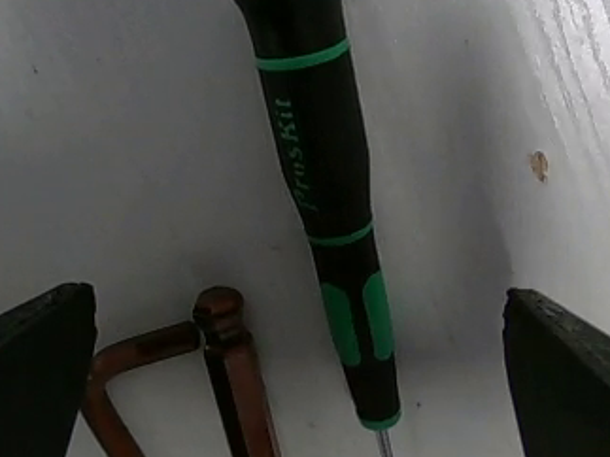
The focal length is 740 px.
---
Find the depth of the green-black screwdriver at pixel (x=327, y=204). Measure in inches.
5.3
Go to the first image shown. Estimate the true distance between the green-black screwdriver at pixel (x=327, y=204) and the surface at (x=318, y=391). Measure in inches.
2.2
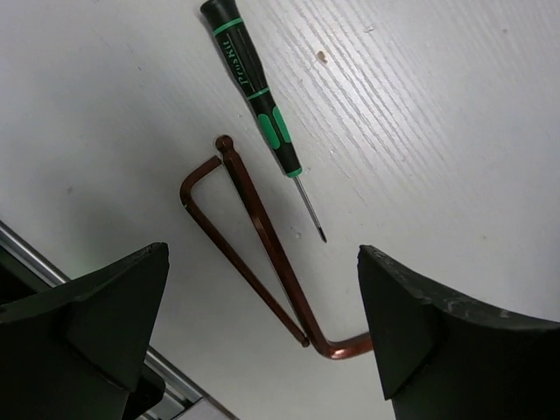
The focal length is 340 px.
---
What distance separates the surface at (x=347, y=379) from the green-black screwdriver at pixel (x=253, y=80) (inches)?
8.8
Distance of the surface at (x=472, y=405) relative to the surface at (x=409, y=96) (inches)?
6.7
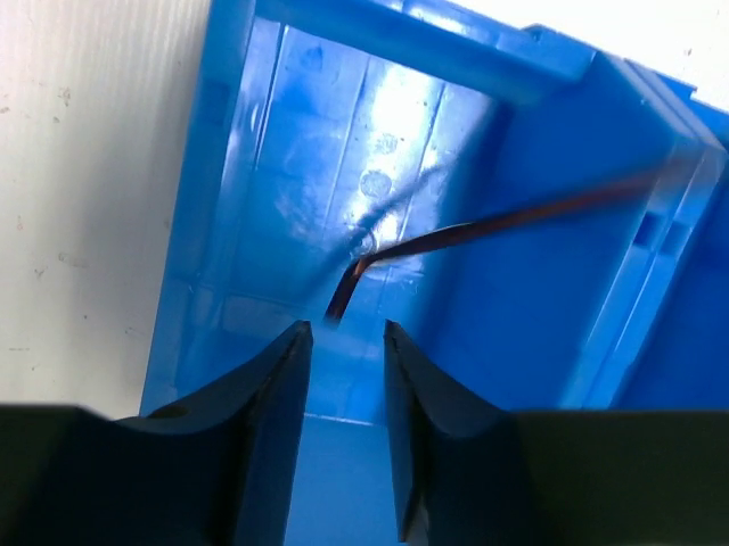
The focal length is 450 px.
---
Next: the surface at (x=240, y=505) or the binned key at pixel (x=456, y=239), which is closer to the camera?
surface at (x=240, y=505)
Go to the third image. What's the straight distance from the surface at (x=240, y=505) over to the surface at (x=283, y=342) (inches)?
1.9
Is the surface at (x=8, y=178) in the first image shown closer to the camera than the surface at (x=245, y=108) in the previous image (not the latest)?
yes
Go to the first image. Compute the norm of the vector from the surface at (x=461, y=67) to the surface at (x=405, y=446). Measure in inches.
3.6
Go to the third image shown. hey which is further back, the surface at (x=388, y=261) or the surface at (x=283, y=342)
surface at (x=388, y=261)
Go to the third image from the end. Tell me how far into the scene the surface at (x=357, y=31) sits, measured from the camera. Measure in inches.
5.3
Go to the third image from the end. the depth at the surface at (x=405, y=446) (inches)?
6.9
